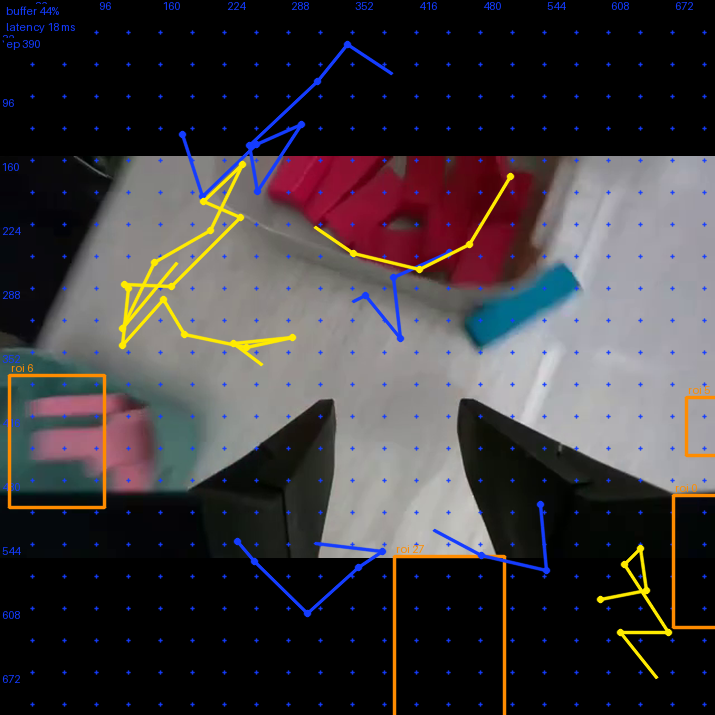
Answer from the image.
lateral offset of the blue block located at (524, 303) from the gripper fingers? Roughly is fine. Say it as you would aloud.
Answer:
right ten centimetres
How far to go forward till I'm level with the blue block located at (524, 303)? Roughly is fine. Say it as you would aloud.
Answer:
fourteen centimetres
